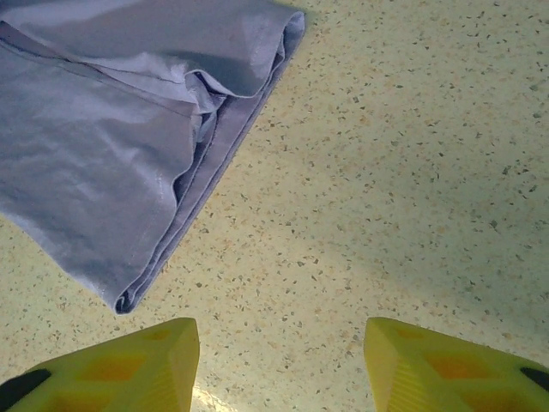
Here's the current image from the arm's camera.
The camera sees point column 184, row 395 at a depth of 0.08m.
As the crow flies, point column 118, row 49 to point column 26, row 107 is 0.12m.
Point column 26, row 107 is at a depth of 0.31m.
